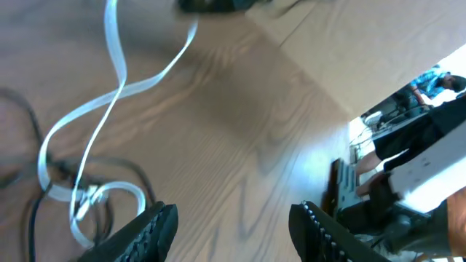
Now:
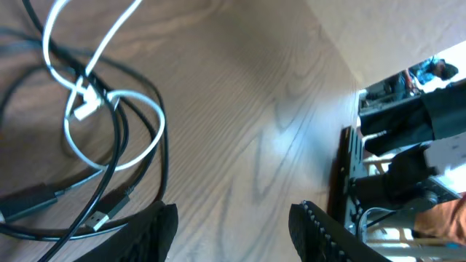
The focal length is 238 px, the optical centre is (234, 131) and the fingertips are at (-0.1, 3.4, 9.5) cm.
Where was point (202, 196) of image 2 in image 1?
[192, 239]
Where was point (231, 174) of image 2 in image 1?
[218, 217]
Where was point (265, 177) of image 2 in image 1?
[250, 217]
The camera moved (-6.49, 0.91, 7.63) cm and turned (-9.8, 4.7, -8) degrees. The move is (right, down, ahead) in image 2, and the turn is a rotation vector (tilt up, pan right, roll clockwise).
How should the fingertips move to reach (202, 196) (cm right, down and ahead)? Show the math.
Match in image 1: (192, 239)
Lens distortion: small
Corrected for the turn = (192, 239) rotated by (9.8, -4.7, 8) degrees = (163, 187)
Parallax in x = 163 − 202 = -39 px
Pixels from centre = 163 − 234 = -71 px
Depth = (focal length × move right − pixels from centre × move ahead) / parallax = (238 × (-6.49) − (-71) × 7.63) / (-39) = (-1544.62 − (-541.73)) / (-39) = -1002.89 / (-39) = 25.7 cm
Right of the camera = (x − centre x) × depth / focal length = (202 − 234) × 25.7 / 238 = -3.5 cm
Down from the camera = (y − centre y) × depth / focal length = (196 − 131) × 25.7 / 238 = 7.0 cm
Offset = (right, down, depth) − fingertips = (-3.5, 7.0, 25.7) − (-0.1, 3.4, 9.5) = (-3.4, 3.6, 16.2) cm
Between the fingers? no
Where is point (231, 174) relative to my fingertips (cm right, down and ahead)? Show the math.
Match in image 1: (218, 217)
Lens distortion: small
Corrected for the turn = (218, 217) rotated by (9.8, -4.7, 8) degrees = (191, 170)
Parallax in x = 191 − 231 = -40 px
Pixels from centre = 191 − 234 = -43 px
Depth = (focal length × move right − pixels from centre × move ahead) / parallax = (238 × (-6.49) − (-43) × 7.63) / (-40) = (-1544.62 − (-328.09)) / (-40) = -1216.53 / (-40) = 30.4 cm
Right of the camera = (x − centre x) × depth / focal length = (231 − 234) × 30.4 / 238 = -0.4 cm
Down from the camera = (y − centre y) × depth / focal length = (174 − 131) × 30.4 / 238 = 5.5 cm
Offset = (right, down, depth) − fingertips = (-0.4, 5.5, 30.4) − (-0.1, 3.4, 9.5) = (-0.3, 2.1, 20.9) cm
Between the fingers? no
